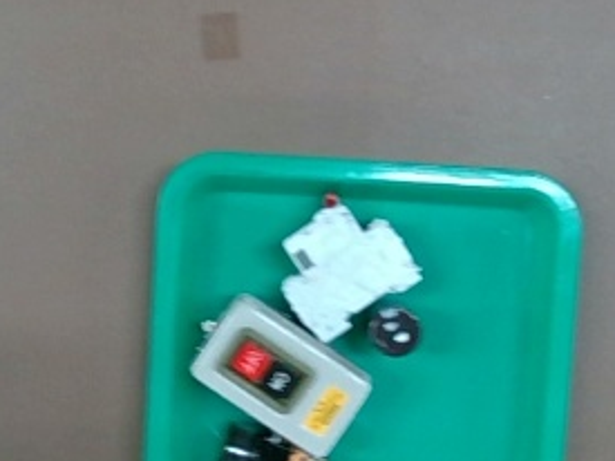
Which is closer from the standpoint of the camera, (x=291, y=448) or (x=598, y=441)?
(x=291, y=448)

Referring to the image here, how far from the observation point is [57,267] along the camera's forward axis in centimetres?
55.4

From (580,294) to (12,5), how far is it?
1.352ft

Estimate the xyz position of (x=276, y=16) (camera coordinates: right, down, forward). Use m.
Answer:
(-0.020, -0.136, 0.556)

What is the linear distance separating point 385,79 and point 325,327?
16.4 cm

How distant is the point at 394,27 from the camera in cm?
56.1

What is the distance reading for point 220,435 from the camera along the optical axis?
558 millimetres

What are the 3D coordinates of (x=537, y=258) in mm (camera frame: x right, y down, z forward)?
(148, 18, 564)

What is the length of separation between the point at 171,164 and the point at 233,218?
0.174ft

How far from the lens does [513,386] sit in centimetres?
57.3

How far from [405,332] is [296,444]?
97 millimetres

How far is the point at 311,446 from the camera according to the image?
516mm

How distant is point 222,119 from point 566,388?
0.907 feet

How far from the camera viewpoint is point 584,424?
22.86 inches

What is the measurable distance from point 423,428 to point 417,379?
0.109 feet

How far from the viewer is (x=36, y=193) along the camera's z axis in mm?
552

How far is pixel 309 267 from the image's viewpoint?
1.735ft

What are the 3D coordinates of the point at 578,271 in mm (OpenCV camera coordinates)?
(177, 28, 576)

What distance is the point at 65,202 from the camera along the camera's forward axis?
55.3cm
